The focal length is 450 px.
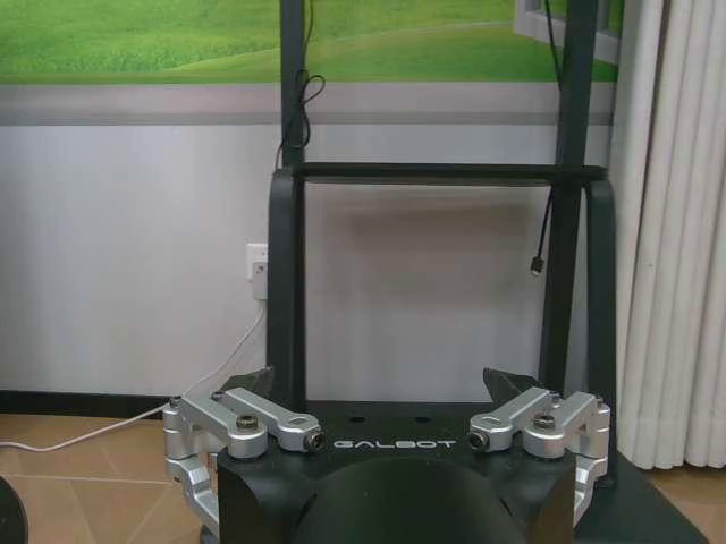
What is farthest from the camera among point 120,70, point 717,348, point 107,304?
point 107,304

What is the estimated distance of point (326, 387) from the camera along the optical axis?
104.0cm

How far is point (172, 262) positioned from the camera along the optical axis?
100.9 cm

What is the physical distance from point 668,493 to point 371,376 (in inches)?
24.11

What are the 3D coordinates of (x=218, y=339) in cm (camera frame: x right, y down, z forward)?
(-32.3, 14.9, 103.5)

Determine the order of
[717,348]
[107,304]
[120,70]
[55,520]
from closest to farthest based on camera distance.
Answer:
[55,520]
[717,348]
[120,70]
[107,304]

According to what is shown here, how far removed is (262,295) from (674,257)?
810 mm

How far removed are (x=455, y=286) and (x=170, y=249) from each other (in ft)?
2.12

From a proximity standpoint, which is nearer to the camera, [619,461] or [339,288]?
[619,461]

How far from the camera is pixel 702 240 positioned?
0.80 meters

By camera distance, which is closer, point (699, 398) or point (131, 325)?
point (699, 398)

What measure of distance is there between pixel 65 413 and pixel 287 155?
33.30 inches

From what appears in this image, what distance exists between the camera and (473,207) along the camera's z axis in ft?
3.14

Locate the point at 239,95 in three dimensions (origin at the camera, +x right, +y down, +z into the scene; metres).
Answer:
(-0.249, -0.383, 0.940)

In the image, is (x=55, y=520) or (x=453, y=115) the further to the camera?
(x=453, y=115)

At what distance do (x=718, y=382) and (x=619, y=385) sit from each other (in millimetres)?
181

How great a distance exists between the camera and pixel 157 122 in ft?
3.14

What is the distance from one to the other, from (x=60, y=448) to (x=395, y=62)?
42.60 inches

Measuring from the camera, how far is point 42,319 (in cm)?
104.9

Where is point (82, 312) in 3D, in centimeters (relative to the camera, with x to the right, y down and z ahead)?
(-64.9, 8.6, 104.1)

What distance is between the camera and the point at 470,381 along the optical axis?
3.358 feet

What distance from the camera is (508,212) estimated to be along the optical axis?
0.96 meters

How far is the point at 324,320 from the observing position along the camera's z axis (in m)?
1.02
